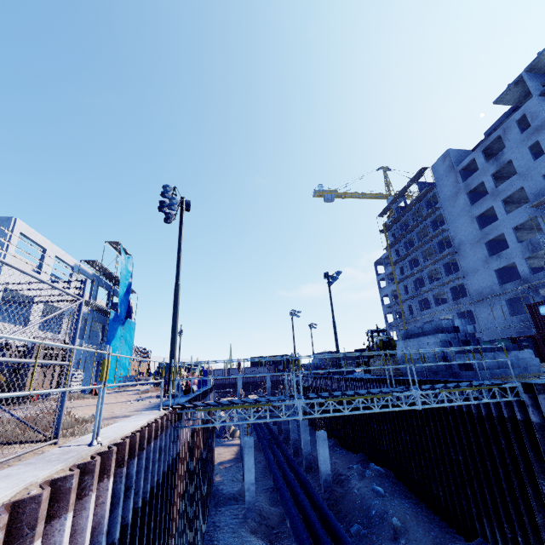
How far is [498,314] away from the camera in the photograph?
116ft

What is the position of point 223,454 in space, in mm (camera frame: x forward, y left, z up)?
(30672, 5511, -20464)

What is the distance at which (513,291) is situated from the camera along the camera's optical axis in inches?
1305

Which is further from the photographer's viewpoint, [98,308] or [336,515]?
[98,308]

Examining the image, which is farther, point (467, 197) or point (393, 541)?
point (467, 197)

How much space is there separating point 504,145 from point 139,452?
5160cm

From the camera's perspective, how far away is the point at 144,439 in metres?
5.10

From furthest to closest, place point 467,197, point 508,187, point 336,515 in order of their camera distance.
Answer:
point 467,197 → point 508,187 → point 336,515

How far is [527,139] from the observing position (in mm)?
31625

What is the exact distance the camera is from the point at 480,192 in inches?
1602

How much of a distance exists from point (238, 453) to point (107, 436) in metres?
32.1

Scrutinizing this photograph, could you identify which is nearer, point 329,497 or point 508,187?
point 329,497

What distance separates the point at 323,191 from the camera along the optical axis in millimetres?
76438

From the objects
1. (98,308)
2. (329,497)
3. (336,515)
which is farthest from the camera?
(98,308)

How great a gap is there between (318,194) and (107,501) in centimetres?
7888

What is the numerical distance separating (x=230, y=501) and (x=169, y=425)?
1668 centimetres

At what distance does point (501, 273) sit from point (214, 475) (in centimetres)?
4127

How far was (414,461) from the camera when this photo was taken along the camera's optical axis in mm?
15531

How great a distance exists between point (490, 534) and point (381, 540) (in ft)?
15.3

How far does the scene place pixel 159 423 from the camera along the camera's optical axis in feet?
20.0

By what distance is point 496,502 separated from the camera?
35.2 ft

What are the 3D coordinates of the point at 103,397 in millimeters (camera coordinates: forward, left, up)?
(4398, 2728, -2014)

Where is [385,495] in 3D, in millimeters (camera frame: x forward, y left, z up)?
(15539, -6434, -12698)
